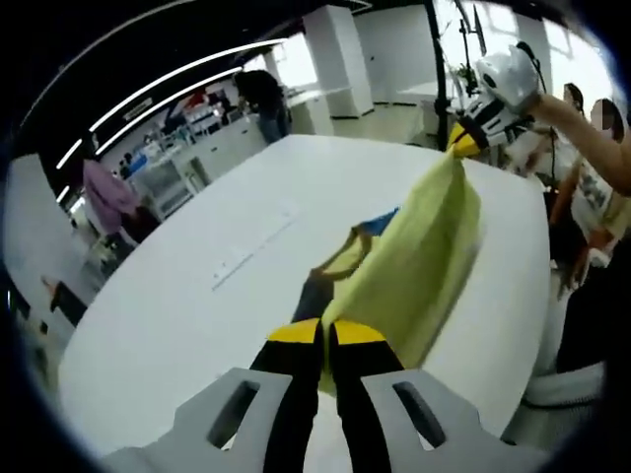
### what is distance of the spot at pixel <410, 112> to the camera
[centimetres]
356.8 centimetres

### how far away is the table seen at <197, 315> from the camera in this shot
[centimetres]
34.4 centimetres

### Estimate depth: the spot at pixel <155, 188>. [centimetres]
155.1 centimetres

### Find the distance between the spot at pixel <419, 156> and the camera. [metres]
0.580 metres

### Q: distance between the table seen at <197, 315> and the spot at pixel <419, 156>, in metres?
0.728 metres

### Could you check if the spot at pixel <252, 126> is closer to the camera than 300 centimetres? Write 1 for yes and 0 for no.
1

